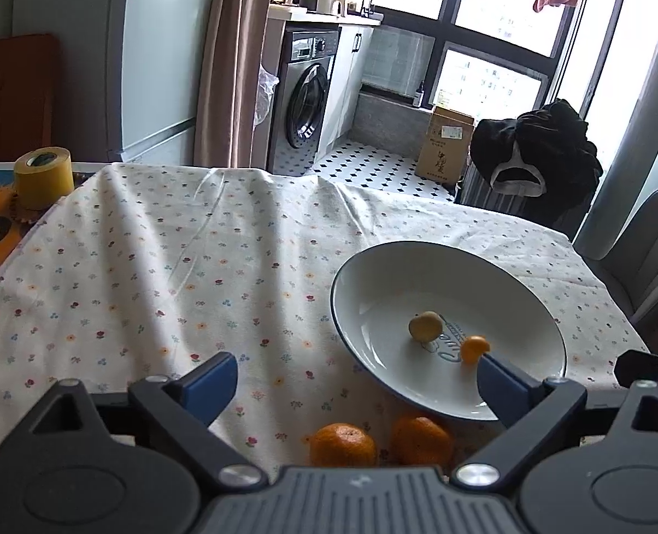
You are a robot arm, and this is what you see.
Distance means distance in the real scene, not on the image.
line length point (x=223, y=280) to point (x=288, y=121) = 156.2 centimeters.
Distance (point (x=160, y=119), point (x=371, y=209)) = 78.9 centimeters.
distance camera to point (x=371, y=209) = 51.9 centimeters.
